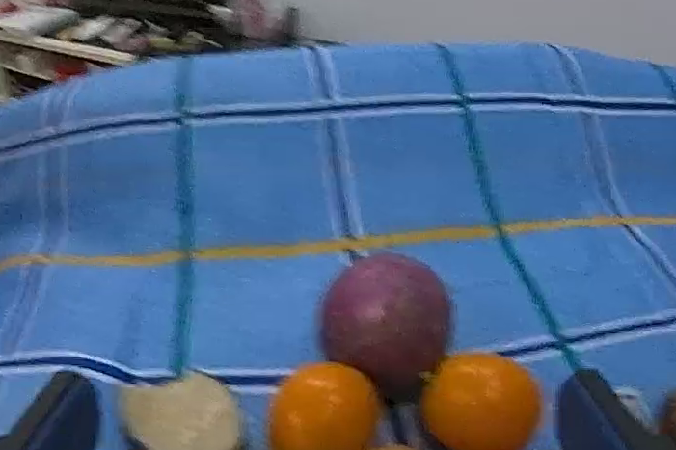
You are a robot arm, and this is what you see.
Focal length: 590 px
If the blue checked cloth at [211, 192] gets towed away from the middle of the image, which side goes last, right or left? Right.
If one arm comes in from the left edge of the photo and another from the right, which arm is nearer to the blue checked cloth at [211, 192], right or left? Left.
